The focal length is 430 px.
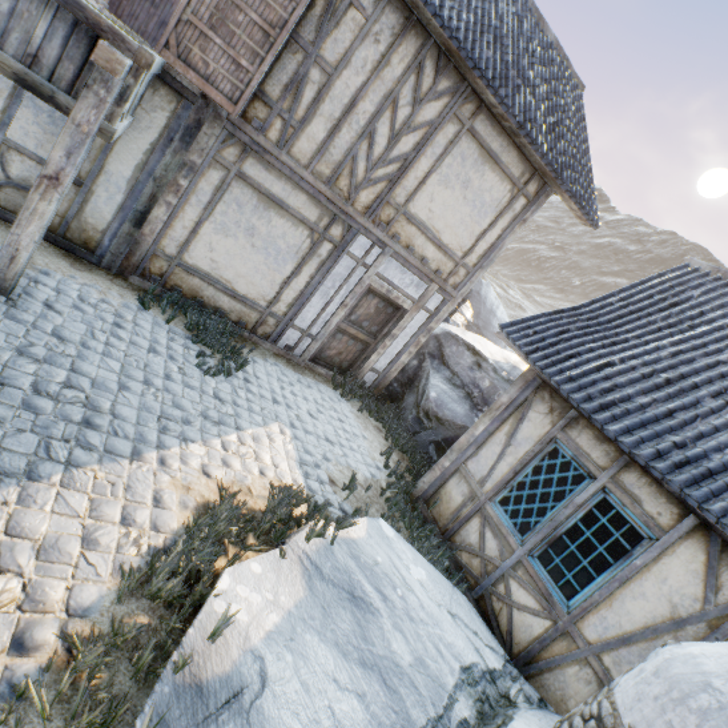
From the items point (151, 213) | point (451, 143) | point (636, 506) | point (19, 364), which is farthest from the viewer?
point (451, 143)

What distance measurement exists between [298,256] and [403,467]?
438cm

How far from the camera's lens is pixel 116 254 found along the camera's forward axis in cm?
647

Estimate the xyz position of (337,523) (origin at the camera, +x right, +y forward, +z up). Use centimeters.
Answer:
(-31, 498, -181)

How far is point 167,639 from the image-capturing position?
3064 millimetres

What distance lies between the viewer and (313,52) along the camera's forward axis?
5.84 m

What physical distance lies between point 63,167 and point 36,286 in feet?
5.73

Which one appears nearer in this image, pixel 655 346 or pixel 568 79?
pixel 655 346

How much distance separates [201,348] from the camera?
666cm

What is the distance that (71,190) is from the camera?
5841mm

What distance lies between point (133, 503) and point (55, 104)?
12.5 ft

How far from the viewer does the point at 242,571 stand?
3.74m

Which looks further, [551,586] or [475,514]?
[475,514]

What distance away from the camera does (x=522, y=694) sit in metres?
4.72

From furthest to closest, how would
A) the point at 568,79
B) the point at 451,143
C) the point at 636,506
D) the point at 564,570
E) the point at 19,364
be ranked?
the point at 568,79, the point at 451,143, the point at 564,570, the point at 636,506, the point at 19,364

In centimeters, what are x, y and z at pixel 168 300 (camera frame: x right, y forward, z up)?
(-325, 697, 108)

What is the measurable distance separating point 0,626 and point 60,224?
5458 millimetres

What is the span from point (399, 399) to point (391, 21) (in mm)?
7473

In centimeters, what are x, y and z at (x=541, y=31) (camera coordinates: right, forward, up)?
(398, 925, 751)

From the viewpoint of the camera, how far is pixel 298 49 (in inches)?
228

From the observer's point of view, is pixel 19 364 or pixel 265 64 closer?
pixel 19 364

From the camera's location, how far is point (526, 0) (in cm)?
884

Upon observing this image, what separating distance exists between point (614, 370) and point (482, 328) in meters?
31.2
